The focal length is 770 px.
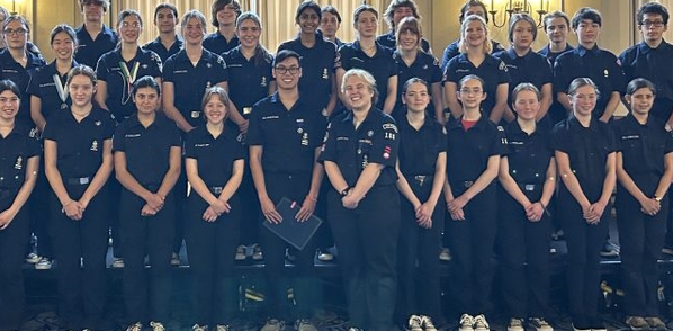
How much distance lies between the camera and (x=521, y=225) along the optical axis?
4.49m

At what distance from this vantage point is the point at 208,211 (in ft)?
13.6

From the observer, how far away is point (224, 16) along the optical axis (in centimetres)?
495

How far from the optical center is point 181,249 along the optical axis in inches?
199

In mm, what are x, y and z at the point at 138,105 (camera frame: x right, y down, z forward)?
(-1062, -324, 4058)

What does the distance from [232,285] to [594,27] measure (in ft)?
9.34

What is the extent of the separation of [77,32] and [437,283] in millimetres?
2833

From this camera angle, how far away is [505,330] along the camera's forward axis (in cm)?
451

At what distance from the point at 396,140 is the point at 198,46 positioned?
1.36 m

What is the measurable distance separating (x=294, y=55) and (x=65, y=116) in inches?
51.3

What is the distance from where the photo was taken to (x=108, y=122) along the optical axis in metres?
4.20

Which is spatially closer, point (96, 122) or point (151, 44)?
point (96, 122)

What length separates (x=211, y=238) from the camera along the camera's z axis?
420cm

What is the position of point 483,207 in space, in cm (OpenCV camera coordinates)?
(82, 24, 444)

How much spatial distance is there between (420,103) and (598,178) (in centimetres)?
112

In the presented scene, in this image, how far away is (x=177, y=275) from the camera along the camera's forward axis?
4488 millimetres

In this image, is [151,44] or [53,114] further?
[151,44]

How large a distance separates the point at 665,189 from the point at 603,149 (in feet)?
1.49

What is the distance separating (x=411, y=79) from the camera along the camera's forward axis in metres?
4.49

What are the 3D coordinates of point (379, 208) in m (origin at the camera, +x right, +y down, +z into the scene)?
(0.22, 0.23, 4.10)
